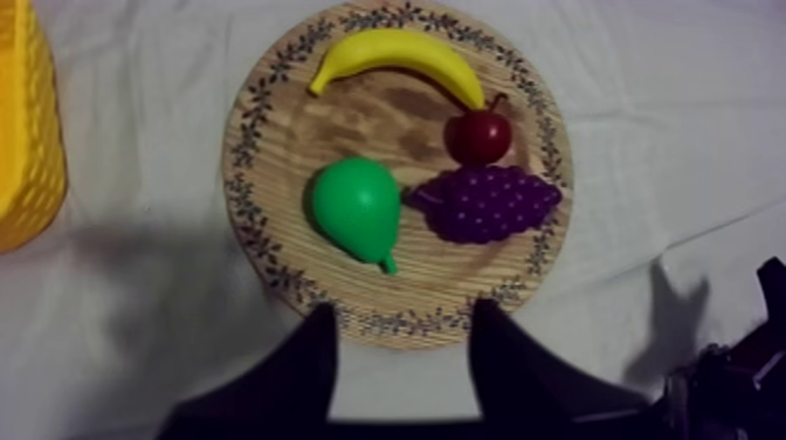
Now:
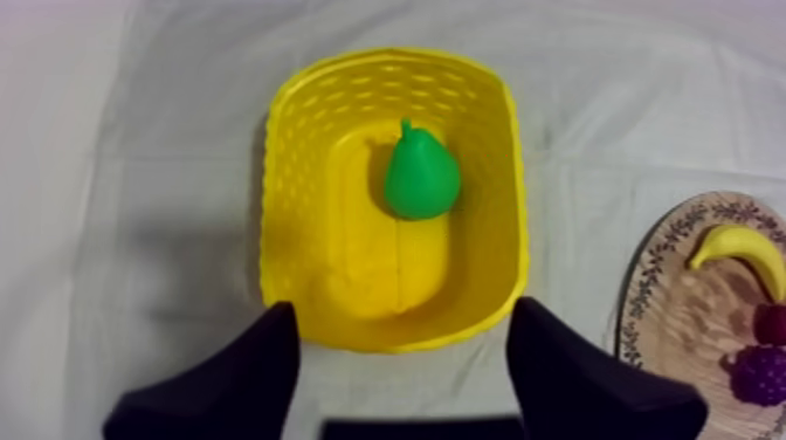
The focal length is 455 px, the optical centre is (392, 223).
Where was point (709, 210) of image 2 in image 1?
[336, 24]
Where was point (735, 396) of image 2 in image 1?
[441, 237]
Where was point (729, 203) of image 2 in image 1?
[368, 10]
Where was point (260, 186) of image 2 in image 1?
out of view
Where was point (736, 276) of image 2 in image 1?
[400, 91]
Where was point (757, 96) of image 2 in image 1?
out of view
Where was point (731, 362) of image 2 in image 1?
[419, 195]
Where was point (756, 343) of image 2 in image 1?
[457, 166]
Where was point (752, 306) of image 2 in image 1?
[439, 122]
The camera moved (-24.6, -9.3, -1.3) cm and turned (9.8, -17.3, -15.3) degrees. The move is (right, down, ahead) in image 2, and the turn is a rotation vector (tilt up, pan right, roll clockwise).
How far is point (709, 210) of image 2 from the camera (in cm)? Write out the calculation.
Same point in image 1: (336, 24)
Lens distortion: too large to triangulate
Depth ~ 41.8 cm
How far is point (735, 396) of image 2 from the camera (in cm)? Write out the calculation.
Same point in image 1: (441, 237)
Lens distortion: too large to triangulate
Depth ~ 37.8 cm
